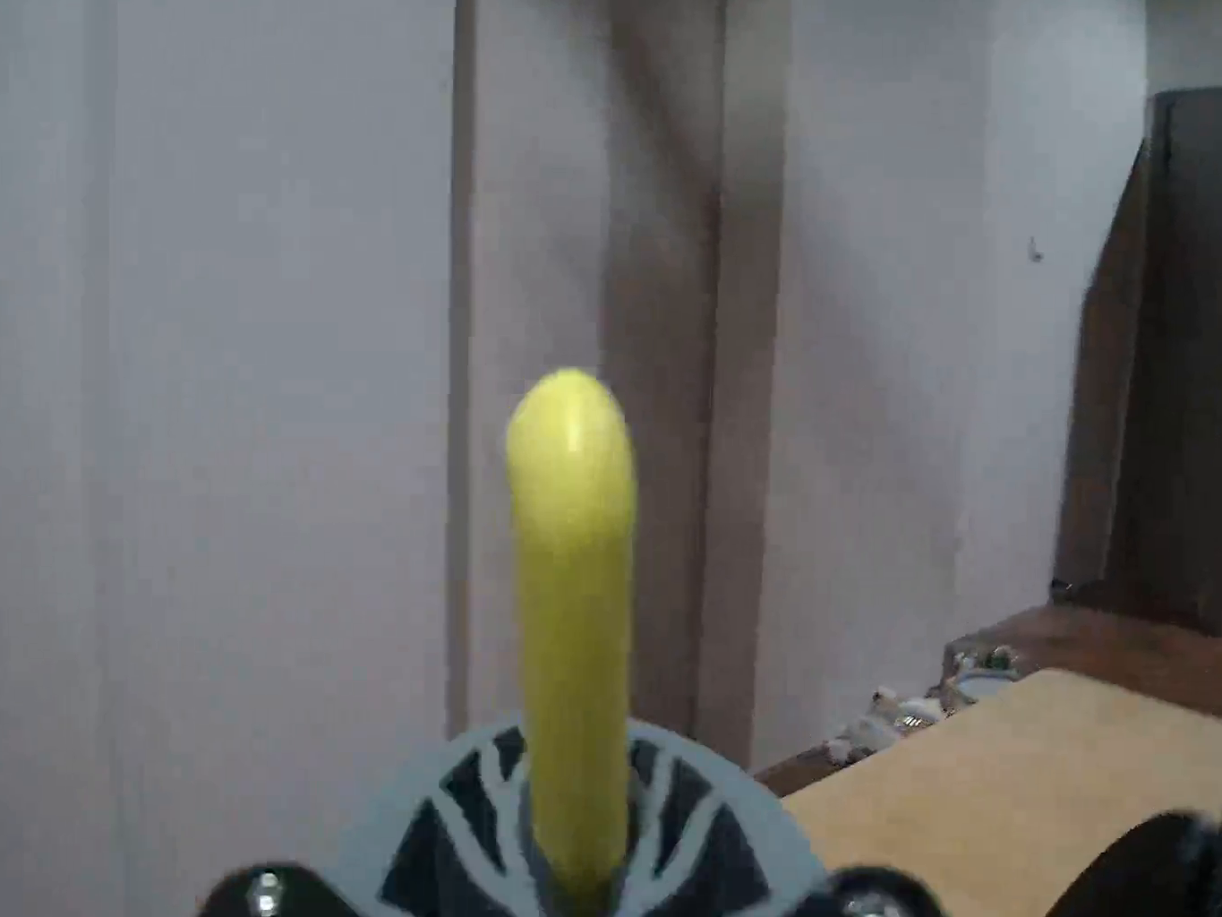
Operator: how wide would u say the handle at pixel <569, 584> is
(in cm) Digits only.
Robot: 1.1
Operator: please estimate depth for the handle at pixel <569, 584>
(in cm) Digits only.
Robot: 7.7
